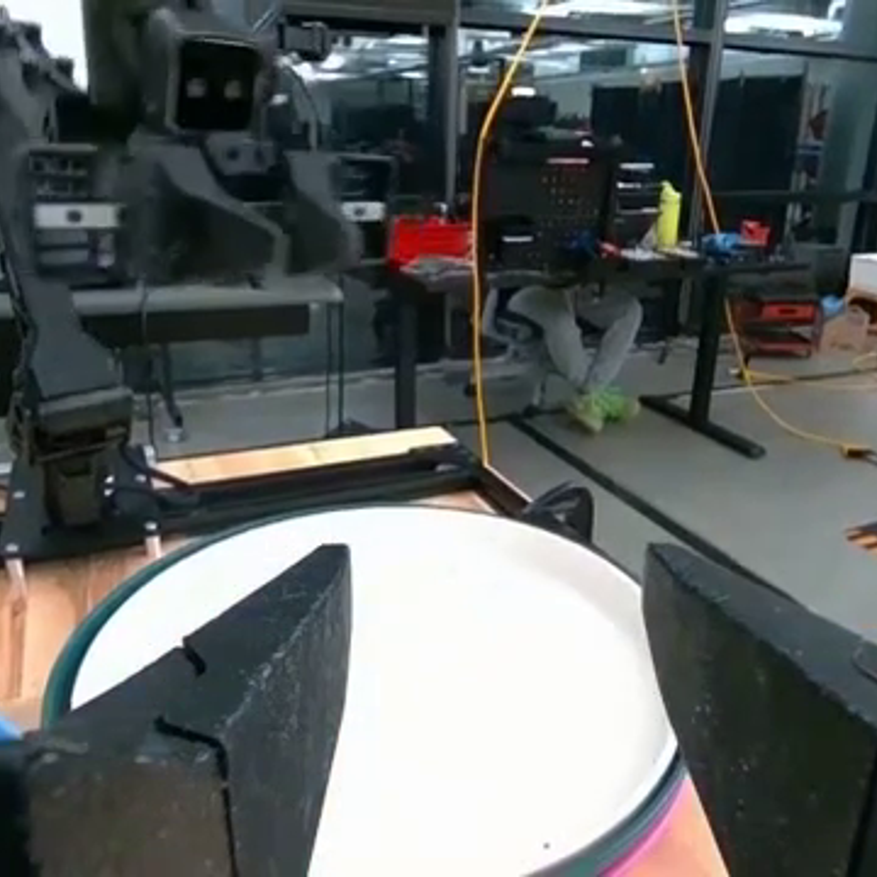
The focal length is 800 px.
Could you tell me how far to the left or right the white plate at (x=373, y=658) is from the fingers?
For the white plate at (x=373, y=658): 34 millimetres left.
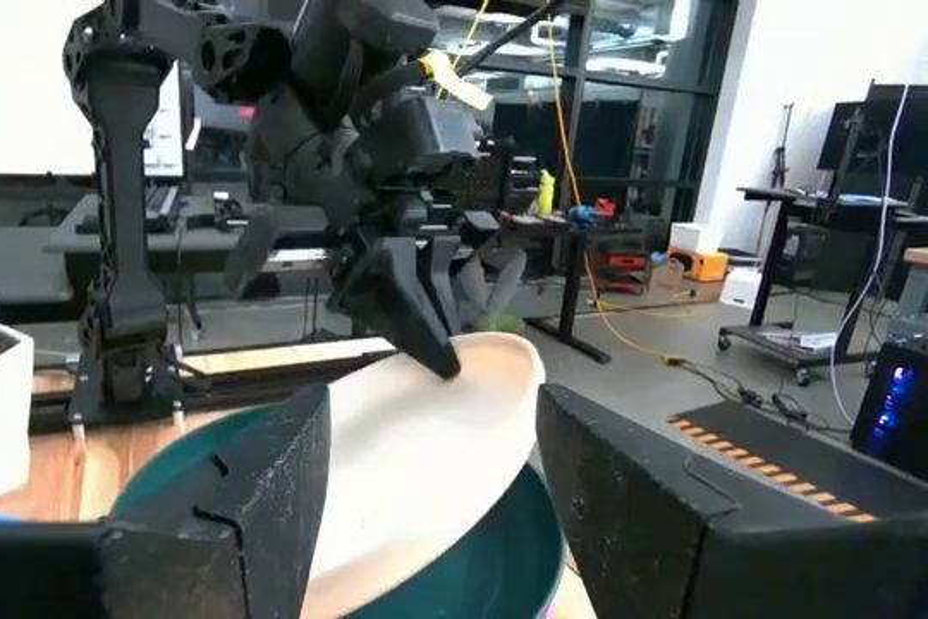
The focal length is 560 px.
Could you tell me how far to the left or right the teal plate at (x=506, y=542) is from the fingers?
For the teal plate at (x=506, y=542): 43 millimetres right.
